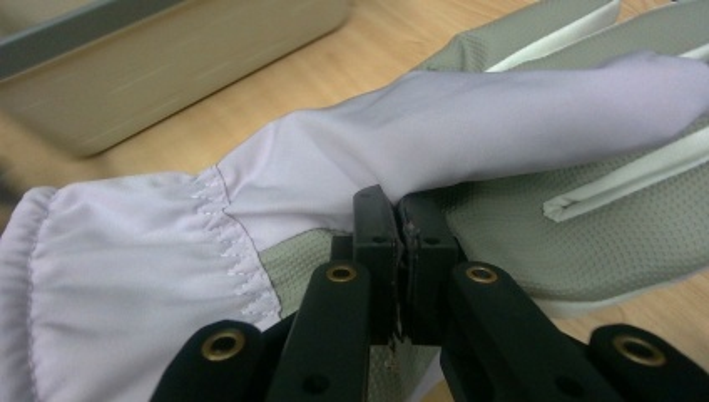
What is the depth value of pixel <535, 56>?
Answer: approx. 13.5 centimeters
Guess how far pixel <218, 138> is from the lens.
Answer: approx. 24.8 centimeters
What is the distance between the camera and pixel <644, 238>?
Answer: approx. 10.6 centimeters
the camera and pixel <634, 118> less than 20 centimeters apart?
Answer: yes
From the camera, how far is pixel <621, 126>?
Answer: approx. 9.2 centimeters
